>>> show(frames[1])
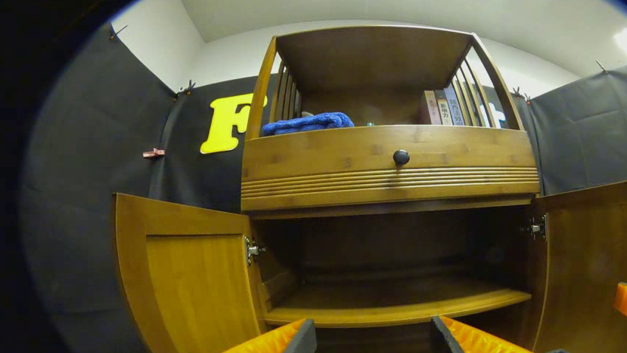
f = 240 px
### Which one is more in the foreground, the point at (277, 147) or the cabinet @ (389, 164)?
cabinet @ (389, 164)

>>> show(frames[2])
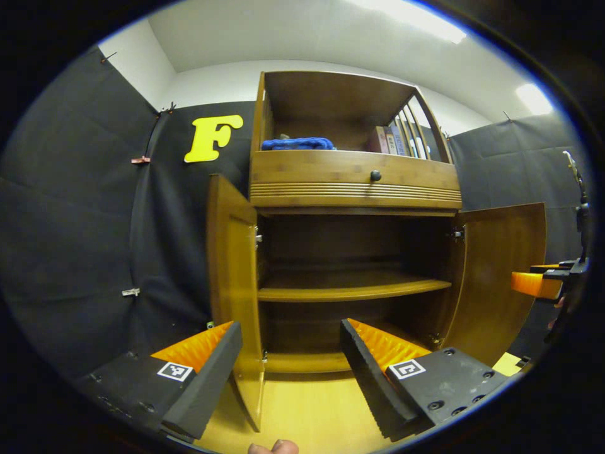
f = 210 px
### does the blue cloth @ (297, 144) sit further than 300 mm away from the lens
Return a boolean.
True

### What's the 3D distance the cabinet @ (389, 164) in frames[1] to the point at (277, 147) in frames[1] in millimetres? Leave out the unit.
196

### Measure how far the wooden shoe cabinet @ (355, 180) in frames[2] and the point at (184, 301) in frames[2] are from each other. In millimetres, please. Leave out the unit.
890

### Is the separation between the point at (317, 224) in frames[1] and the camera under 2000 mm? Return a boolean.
True

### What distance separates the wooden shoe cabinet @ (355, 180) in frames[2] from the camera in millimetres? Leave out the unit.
420

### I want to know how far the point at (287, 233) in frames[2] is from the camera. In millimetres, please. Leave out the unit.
800

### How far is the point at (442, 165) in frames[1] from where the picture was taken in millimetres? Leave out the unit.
332

